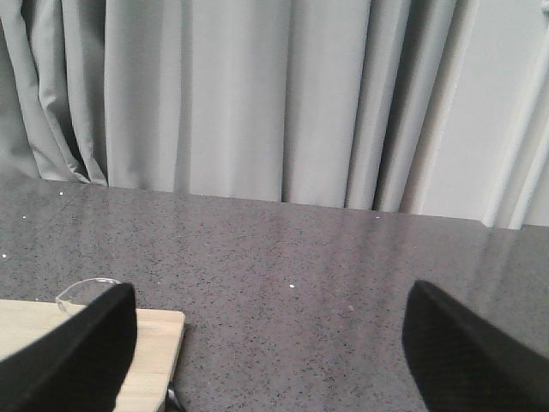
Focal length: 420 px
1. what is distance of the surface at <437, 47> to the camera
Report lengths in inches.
It's 24.9 in away.
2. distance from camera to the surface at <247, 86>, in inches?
Maybe 25.3 in.
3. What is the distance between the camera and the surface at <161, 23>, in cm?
63.8 cm from the camera.
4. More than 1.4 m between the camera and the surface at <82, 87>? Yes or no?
No.
